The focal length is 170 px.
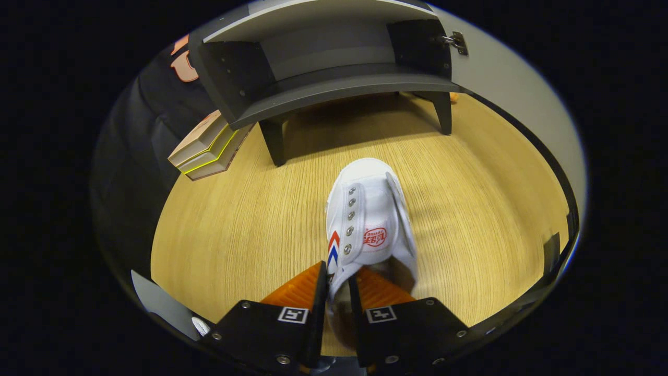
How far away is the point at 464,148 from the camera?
8.10 inches

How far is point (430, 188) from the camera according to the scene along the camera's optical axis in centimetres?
18.1

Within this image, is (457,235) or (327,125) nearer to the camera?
(457,235)

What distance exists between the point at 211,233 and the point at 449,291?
33.5 centimetres

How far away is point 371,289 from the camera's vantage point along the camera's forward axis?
0.096 m

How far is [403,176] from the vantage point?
0.201 m

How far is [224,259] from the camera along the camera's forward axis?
0.185 meters

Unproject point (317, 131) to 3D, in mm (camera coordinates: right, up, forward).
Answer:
(-43, 144, 317)

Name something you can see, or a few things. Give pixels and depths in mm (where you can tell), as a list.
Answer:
- black booth cloth (135, 156)
- white canvas shoe (368, 219)
- dark shoe cabinet (334, 78)
- wooden floor (235, 225): 219 mm
- metal hinge (456, 42)

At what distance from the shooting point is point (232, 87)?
0.155 meters

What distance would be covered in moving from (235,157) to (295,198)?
25.1 cm

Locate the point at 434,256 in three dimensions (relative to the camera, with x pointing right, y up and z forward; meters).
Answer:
(0.091, -0.067, 0.135)

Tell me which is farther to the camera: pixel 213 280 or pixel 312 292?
pixel 213 280

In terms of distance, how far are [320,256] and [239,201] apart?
17.7 cm

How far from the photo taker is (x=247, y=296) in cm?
14.6

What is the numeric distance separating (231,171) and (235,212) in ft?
0.454

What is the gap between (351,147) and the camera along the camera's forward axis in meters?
0.261

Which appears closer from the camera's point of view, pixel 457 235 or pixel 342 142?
pixel 457 235
